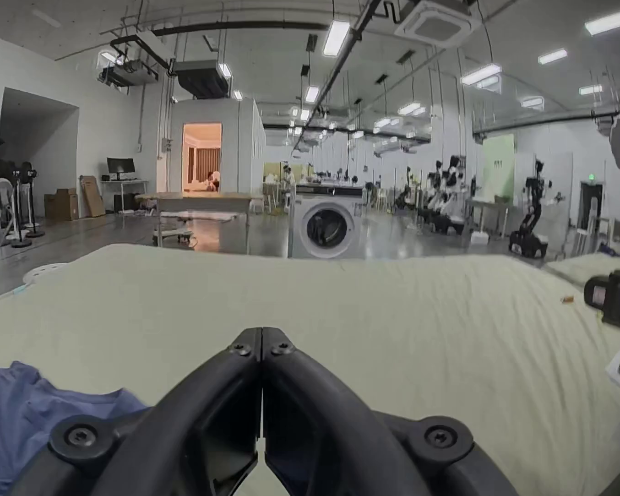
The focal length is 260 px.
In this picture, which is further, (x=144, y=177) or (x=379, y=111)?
(x=379, y=111)

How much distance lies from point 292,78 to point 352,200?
8.290m

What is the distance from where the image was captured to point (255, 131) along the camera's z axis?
6.706m

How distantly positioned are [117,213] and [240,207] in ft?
15.249

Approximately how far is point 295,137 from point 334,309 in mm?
8421

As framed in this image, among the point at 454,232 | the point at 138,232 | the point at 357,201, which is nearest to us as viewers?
the point at 357,201

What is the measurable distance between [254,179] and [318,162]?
2.441 m

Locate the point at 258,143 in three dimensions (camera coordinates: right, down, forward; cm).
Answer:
(-147.3, -313.2, 723.9)

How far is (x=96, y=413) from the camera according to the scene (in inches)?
8.64

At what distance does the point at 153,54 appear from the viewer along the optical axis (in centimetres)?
362.6

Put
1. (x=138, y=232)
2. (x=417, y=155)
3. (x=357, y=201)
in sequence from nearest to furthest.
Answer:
(x=357, y=201), (x=138, y=232), (x=417, y=155)

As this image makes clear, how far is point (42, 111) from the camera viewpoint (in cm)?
263.7

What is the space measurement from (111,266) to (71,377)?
0.538 m

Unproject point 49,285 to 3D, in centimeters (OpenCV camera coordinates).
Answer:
(-69.8, 13.3, 45.8)

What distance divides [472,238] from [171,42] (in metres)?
7.895

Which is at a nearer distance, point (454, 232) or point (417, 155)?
point (454, 232)

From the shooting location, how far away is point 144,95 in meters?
4.851

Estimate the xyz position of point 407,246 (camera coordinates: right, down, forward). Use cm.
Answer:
(148.6, -0.2, 382.7)

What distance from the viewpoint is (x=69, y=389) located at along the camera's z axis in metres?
0.229

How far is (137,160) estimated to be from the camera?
5259mm

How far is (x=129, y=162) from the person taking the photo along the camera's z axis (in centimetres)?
468.5

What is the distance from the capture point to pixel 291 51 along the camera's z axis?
6.757m

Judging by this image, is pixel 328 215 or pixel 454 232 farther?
pixel 454 232
